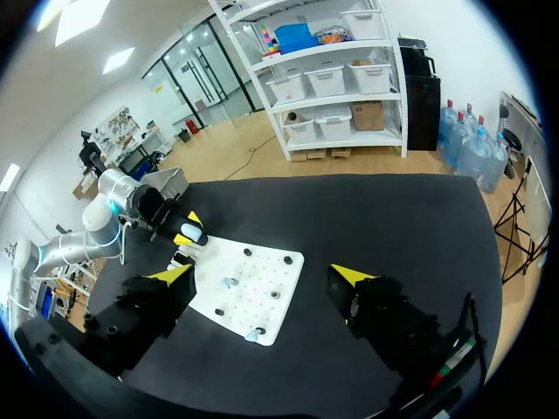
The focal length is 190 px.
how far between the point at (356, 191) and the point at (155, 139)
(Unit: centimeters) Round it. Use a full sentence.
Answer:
A straight line from the point at (356, 191) to the point at (155, 139) would be 525 cm long.
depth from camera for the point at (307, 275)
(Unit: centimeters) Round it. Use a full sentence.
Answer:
From the viewpoint of this photo, the point at (307, 275) is 27 cm away.
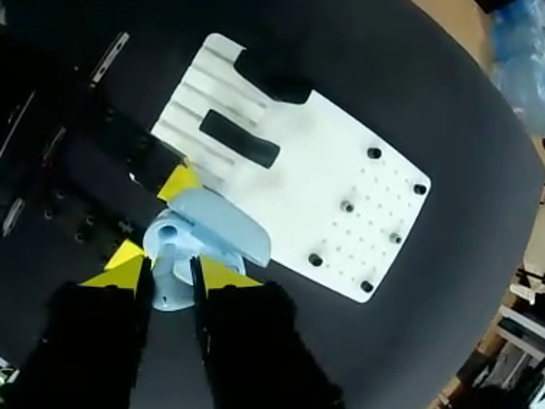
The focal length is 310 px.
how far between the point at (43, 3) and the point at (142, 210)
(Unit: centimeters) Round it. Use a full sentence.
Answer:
A straight line from the point at (43, 3) to the point at (142, 210) would be 25 cm long.
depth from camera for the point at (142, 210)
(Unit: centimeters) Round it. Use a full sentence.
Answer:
From the viewpoint of this photo, the point at (142, 210) is 26 cm away.
